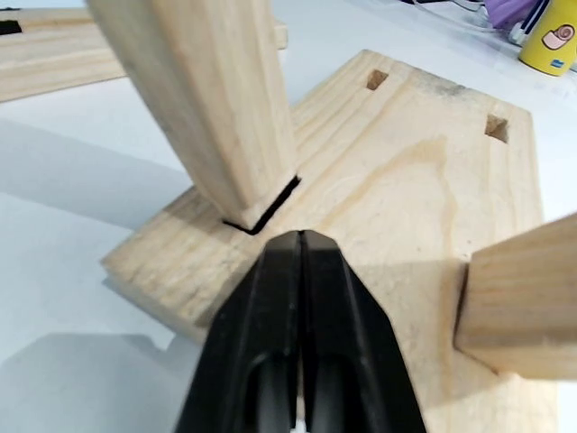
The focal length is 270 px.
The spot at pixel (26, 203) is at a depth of 119 millimeters.
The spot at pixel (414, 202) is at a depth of 122 millimeters.
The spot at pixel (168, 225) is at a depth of 99 millimeters.
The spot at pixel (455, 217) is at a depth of 121 millimeters.
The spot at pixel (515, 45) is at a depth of 429 millimeters.
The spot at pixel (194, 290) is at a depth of 86 millimeters.
